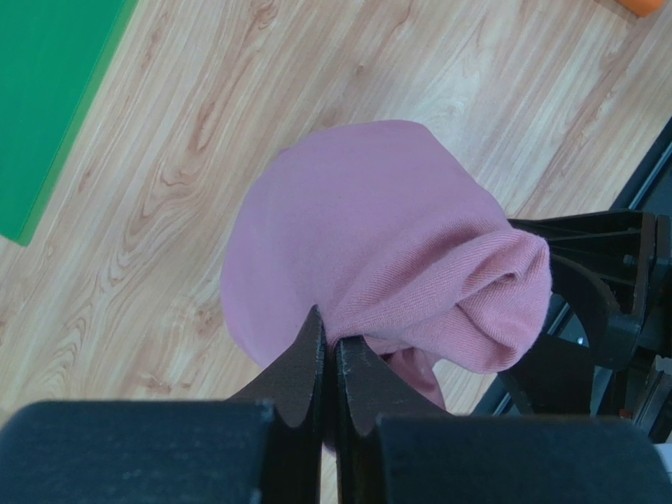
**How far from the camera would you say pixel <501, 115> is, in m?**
0.409 m

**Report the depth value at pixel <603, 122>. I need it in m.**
0.405 m

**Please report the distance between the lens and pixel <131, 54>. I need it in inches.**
16.7 in

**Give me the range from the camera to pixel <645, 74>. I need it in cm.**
39.8 cm

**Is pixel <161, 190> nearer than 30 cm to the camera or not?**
no

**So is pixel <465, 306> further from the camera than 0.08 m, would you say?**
yes

